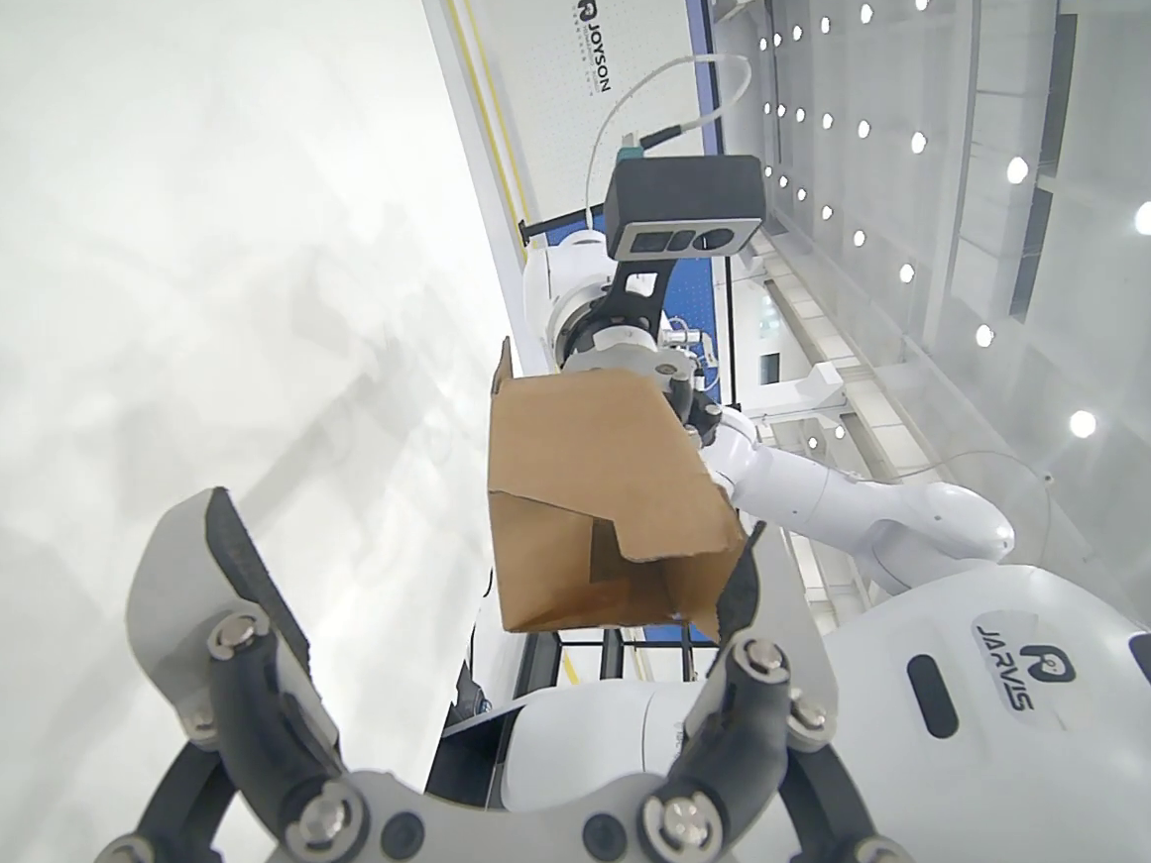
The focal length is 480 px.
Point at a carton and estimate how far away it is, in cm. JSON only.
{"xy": [597, 486], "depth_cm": 16.7}
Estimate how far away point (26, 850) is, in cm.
14.3
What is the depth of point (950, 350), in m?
4.196
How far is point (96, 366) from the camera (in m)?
0.186
